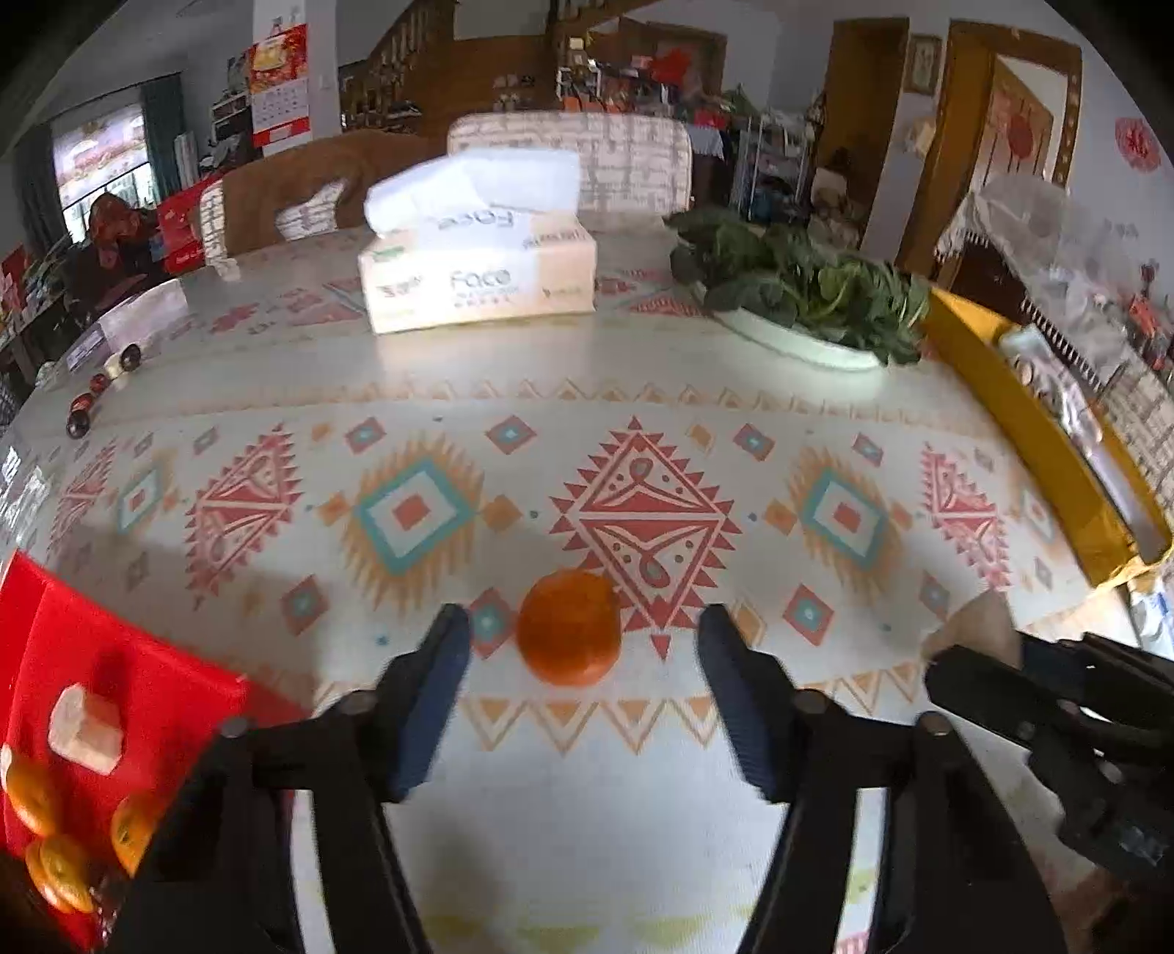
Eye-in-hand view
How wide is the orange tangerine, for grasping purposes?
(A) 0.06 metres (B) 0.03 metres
B
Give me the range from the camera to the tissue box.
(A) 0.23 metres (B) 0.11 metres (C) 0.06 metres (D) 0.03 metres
A
